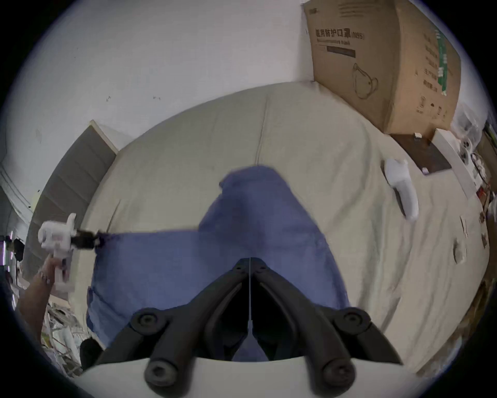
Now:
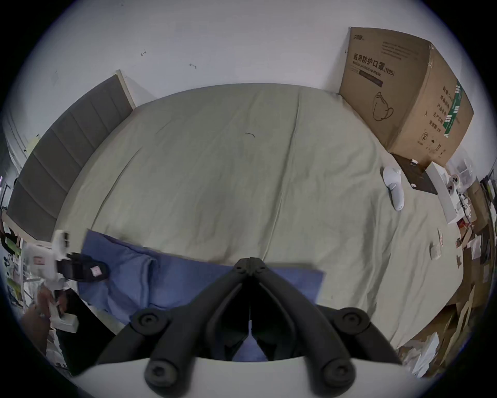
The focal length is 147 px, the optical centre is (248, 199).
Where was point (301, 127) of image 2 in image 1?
[270, 138]
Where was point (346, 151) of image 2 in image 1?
[330, 153]
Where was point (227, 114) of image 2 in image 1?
[189, 145]
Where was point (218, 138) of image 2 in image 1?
[178, 180]
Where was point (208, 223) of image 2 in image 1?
[173, 287]
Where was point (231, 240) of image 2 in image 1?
hidden
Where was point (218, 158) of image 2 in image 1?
[177, 207]
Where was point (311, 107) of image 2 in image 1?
[282, 107]
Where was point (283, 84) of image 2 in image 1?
[251, 88]
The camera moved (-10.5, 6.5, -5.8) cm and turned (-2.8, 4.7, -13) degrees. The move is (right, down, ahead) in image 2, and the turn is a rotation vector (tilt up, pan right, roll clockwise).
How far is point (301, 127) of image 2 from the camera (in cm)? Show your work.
Same point in image 1: (270, 138)
Lens distortion: too large to triangulate
Estimated depth: about 40.4 cm
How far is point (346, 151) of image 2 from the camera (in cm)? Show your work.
Same point in image 1: (330, 153)
Lens distortion: too large to triangulate
Estimated depth: about 34.8 cm
